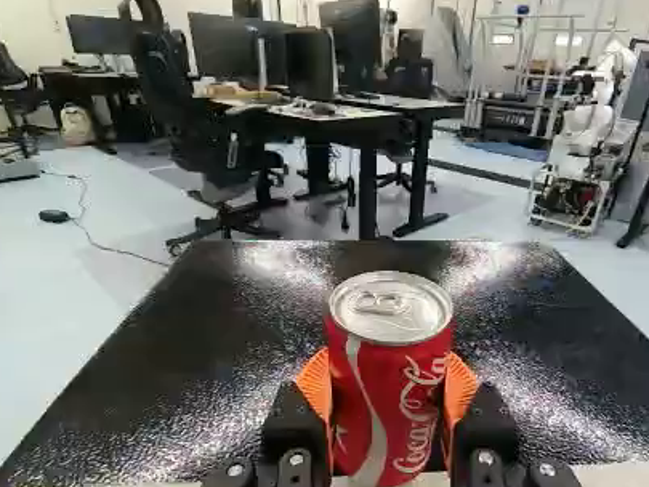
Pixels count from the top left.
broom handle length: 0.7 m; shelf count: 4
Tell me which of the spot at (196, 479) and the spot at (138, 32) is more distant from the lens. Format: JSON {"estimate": "spot at (138, 32)"}
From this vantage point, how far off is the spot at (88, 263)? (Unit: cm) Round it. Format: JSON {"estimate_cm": 227}
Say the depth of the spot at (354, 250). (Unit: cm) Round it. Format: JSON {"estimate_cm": 50}
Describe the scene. A gripper with orange fingers holds a red Coca-Cola can over a shiny black surface. Behind it is a room with a pale floor, dark desks, monitors and office chairs. A white robot-like machine on a wheeled frame stands to the right.
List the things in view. Coca-Cola can, gripper, black surface, desks, monitors, office chairs, cable, white machine
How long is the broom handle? 0.7 m
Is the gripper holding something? Yes, the gripper is holding something between its orange fingers.
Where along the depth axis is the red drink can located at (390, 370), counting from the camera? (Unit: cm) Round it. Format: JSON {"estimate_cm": 16}
